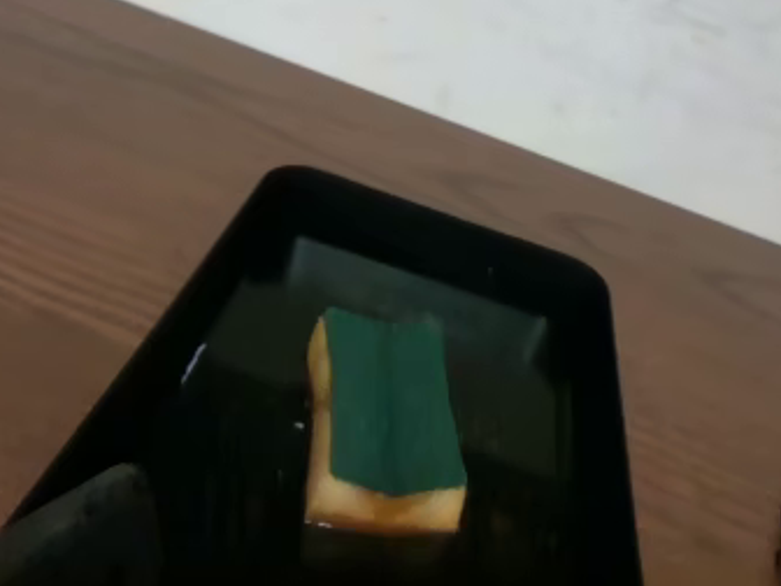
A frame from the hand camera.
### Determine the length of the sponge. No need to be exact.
87 millimetres.

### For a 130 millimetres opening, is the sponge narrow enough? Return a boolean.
True

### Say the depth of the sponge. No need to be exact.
269 millimetres.

